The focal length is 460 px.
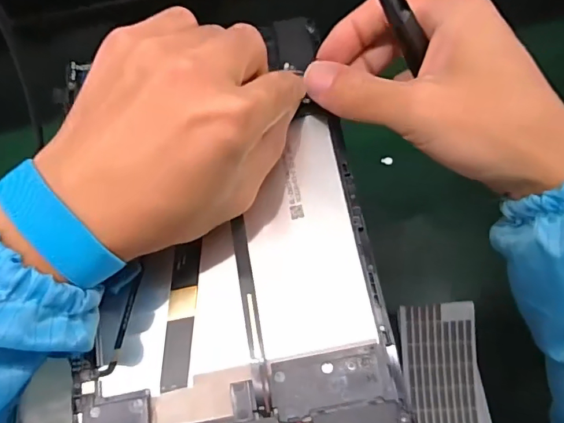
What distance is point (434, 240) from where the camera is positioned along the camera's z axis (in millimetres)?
518

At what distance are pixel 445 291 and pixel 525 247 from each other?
0.31m

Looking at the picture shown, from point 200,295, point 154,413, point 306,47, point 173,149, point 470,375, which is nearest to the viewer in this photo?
point 173,149

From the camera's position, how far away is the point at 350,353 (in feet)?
0.65

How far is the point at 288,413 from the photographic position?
189mm

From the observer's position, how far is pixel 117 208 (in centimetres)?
17.9

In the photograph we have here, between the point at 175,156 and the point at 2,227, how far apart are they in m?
0.07

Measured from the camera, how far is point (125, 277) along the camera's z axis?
0.727 feet

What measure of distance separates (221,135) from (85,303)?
8.9 cm

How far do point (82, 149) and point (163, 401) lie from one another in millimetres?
113

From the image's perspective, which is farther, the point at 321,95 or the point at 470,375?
the point at 470,375

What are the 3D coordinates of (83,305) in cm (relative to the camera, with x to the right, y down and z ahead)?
(-8.1, 3.9, 18.7)

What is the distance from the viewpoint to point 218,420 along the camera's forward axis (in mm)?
191

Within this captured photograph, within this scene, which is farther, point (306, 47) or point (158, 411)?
point (306, 47)

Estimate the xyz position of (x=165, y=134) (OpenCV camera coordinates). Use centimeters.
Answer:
(-4.3, -2.7, 17.6)

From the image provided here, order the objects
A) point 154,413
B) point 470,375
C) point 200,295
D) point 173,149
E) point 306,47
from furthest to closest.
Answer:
point 470,375 → point 306,47 → point 200,295 → point 154,413 → point 173,149

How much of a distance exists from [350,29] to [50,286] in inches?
7.56

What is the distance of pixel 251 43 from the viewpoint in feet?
0.69

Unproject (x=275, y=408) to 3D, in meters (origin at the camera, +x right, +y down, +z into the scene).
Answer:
(-0.003, 0.087, 0.190)

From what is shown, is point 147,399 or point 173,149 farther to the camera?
point 147,399

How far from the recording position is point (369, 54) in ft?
0.86

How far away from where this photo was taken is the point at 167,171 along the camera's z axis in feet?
0.59

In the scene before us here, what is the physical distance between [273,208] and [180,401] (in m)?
0.11
